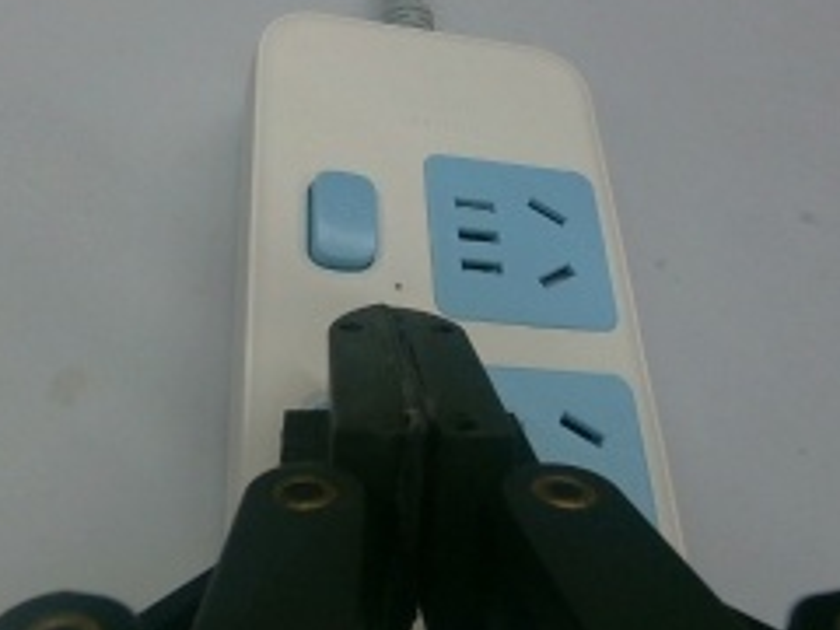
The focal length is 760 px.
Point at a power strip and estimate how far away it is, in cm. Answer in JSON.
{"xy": [425, 260], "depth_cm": 13.2}
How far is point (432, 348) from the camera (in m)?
0.091
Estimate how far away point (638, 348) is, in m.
0.133
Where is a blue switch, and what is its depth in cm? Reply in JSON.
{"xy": [341, 218], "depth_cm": 12.9}
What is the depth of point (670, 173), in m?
0.196
